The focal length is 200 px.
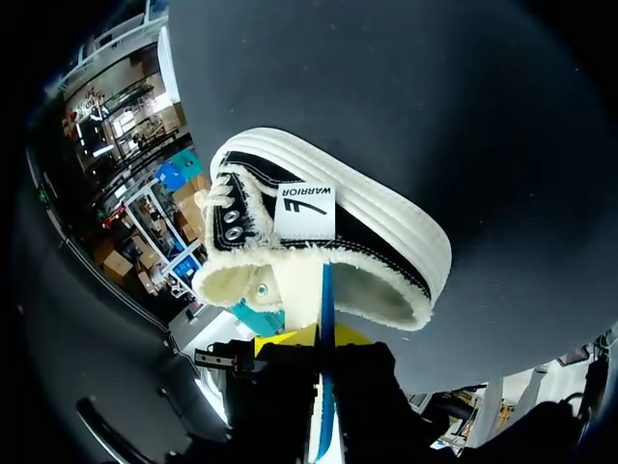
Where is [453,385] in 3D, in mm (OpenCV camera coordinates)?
(216, 228, 222)

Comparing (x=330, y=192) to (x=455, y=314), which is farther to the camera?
(x=455, y=314)

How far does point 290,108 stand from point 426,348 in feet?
0.980

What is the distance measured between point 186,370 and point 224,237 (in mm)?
4063

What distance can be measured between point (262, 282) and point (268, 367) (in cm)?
10.5

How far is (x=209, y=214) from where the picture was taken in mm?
129

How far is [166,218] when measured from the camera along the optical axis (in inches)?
80.93

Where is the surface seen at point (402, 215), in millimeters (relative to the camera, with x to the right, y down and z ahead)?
(48, -19, 114)

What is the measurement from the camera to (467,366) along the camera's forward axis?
0.170 m

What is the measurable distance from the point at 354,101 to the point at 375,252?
9.0 cm

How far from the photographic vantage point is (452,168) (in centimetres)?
8.5

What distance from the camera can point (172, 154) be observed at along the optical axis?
190.1 centimetres

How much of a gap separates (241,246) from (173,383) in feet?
13.571

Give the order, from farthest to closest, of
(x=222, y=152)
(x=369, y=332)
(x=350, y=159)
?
1. (x=369, y=332)
2. (x=222, y=152)
3. (x=350, y=159)

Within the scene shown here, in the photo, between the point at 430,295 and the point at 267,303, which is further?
the point at 267,303

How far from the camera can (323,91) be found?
0.104m

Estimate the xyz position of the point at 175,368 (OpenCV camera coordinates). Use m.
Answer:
(-2.642, 2.200, 2.432)

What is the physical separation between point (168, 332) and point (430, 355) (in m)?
4.335

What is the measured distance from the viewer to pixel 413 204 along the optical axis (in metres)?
0.116

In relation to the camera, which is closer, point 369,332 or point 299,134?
point 299,134

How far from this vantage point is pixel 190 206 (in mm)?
718

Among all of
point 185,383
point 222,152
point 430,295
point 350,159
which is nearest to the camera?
point 430,295

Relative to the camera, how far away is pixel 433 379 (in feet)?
0.844
